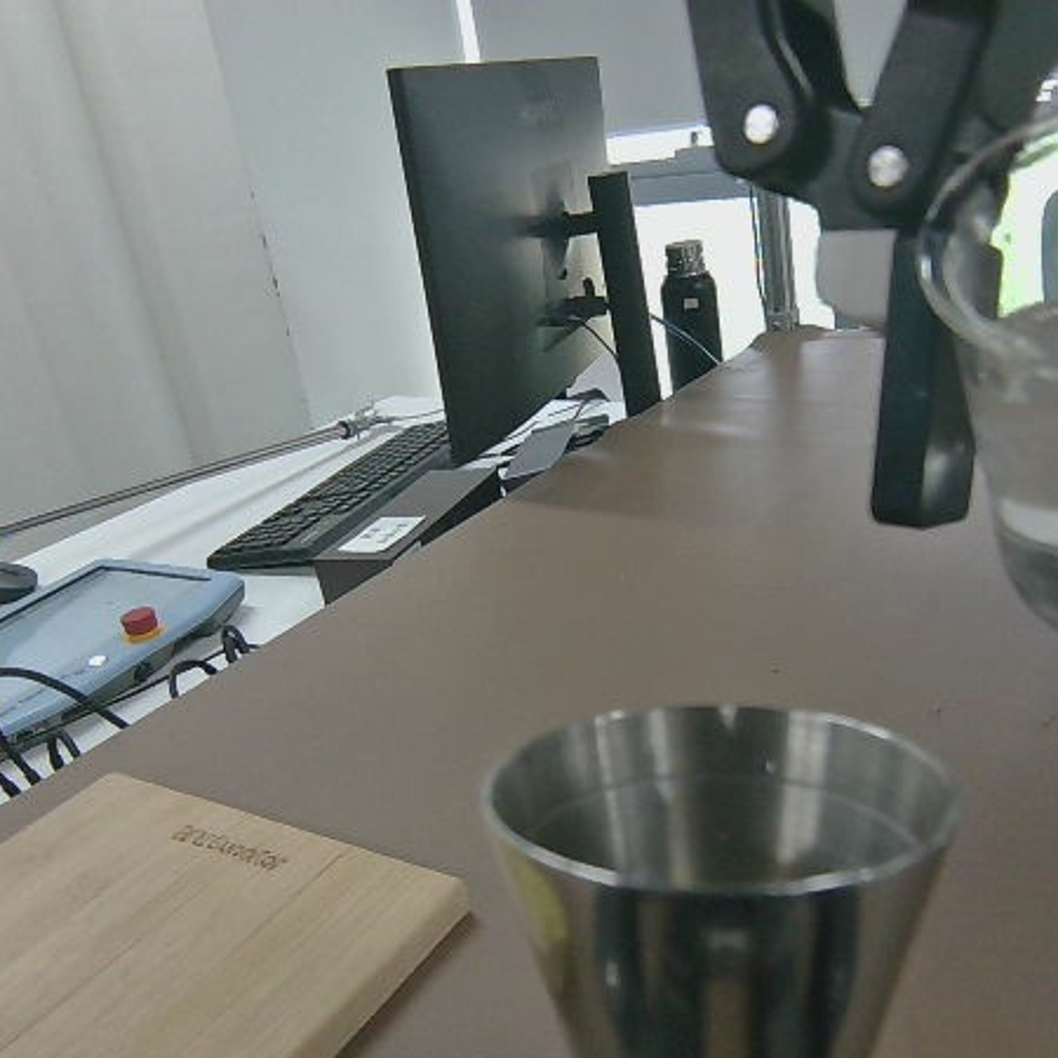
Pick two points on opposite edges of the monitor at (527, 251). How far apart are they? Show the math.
True span ≈ 31.5 cm
Edges: (496, 65), (553, 399)
Span in the image = √((553 − 496)² + (399 − 65)²) = 339 px
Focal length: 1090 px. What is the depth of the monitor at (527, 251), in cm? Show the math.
Depth = focal length × true span ÷ span in the image = 1090 × 31.5 ÷ 339 = 101.3 cm
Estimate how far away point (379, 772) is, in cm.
57.5
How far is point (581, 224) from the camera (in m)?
1.135
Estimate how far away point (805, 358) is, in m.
1.239
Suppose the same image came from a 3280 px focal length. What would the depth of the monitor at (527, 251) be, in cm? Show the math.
Depth = focal length × true span ÷ span in the image = 3280 × 31.5 ÷ 339 = 304.8 cm
